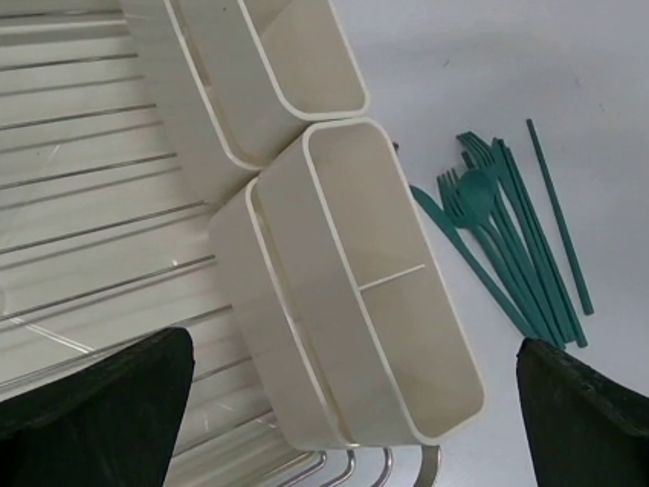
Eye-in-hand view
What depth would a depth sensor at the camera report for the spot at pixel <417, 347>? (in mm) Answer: It's about 256 mm away.
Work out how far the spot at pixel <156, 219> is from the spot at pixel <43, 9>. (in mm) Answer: About 136 mm, straight-line.
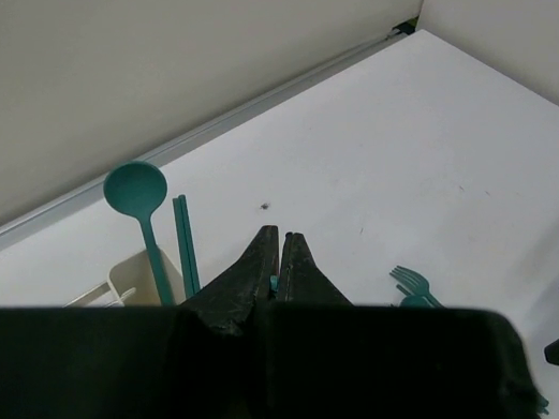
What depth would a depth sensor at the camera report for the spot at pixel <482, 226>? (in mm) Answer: It's about 547 mm away.
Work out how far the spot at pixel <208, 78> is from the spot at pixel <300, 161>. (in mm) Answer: About 181 mm, straight-line.
